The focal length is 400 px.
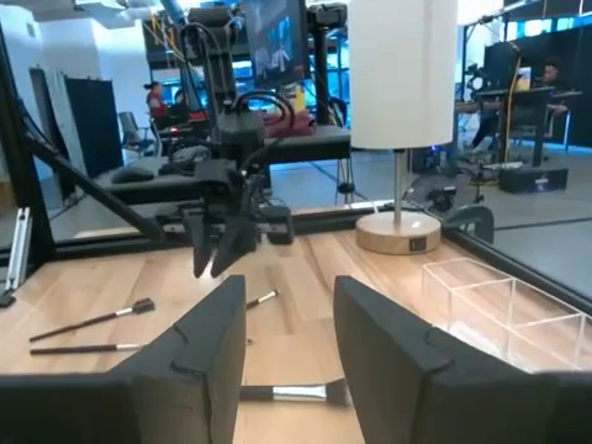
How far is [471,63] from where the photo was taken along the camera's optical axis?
15.339 ft

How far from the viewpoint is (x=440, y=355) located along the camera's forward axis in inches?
2.62

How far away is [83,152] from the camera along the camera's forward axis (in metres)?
4.770

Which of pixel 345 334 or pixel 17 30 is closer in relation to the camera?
pixel 345 334

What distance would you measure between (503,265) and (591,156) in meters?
5.785

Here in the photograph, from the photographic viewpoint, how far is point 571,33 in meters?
4.669

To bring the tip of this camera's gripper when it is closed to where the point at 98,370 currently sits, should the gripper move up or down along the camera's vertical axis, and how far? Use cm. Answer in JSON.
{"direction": "down", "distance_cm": 13.8}

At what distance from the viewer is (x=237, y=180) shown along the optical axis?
490mm

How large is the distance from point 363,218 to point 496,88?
4.391m

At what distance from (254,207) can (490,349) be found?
302 millimetres

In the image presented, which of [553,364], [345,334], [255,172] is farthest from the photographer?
[255,172]

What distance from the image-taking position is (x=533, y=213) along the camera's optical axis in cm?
337.0

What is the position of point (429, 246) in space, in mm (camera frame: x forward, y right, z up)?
(664, 212, -39)

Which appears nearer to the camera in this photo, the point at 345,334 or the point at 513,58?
the point at 345,334

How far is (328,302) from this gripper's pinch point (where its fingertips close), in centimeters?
42.2

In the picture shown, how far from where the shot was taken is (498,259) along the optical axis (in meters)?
0.590

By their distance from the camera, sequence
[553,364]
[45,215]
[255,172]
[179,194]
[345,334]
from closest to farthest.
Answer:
[345,334] < [553,364] < [255,172] < [45,215] < [179,194]

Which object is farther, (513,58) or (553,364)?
(513,58)

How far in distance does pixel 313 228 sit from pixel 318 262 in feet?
0.477

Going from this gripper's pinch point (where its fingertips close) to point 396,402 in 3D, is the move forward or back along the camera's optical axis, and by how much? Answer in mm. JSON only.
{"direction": "back", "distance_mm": 37}

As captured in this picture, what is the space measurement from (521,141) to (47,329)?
5.054m

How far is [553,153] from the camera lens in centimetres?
514.0

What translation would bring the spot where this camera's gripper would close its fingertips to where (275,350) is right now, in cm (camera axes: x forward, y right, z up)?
(31.5, -2.2, -11.9)

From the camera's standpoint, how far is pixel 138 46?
4.632 metres

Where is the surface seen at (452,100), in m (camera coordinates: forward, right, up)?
(0.608, 0.226, 0.178)

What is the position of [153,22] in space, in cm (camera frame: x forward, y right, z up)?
(456.6, -169.0, 236.2)

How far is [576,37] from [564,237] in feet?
9.876
